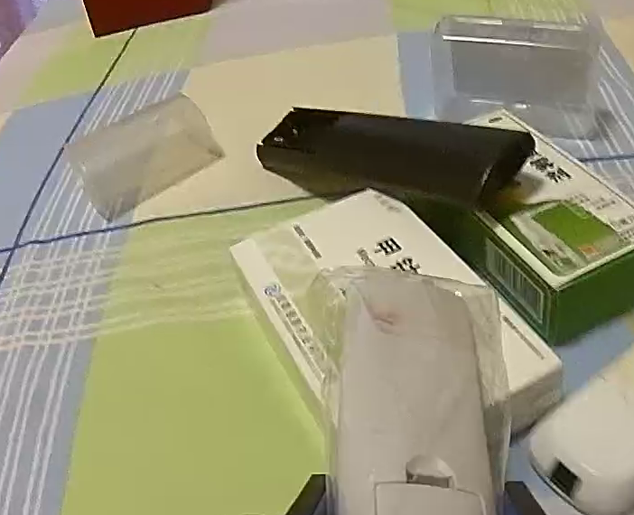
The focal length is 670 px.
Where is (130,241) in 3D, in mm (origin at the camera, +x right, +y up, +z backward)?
(-92, 9, -324)

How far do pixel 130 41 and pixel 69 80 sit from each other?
2.52 inches

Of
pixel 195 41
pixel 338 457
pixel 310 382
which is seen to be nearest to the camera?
pixel 338 457

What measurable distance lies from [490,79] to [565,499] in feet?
0.751

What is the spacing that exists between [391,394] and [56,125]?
364mm

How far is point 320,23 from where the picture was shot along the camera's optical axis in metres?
0.477

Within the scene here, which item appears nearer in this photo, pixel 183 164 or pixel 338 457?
pixel 338 457

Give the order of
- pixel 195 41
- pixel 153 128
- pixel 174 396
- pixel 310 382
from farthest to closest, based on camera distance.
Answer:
pixel 195 41
pixel 153 128
pixel 174 396
pixel 310 382

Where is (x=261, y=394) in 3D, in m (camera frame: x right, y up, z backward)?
(-0.021, -0.048, -0.238)

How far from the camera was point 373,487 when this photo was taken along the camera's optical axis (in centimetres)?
13.6

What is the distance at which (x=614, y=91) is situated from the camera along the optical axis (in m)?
0.351

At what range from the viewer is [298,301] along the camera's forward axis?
23.5 centimetres

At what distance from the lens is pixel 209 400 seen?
240mm

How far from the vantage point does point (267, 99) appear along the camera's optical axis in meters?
0.403

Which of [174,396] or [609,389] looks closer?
[609,389]

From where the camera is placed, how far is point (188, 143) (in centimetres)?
35.5

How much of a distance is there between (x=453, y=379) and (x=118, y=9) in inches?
19.14

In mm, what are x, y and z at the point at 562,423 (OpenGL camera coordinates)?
(73, -49, -187)

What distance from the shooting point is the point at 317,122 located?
12.74 inches

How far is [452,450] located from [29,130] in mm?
403

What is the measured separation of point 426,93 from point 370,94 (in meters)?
0.032

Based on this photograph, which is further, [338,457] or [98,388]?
[98,388]

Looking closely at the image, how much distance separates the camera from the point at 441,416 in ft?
0.503
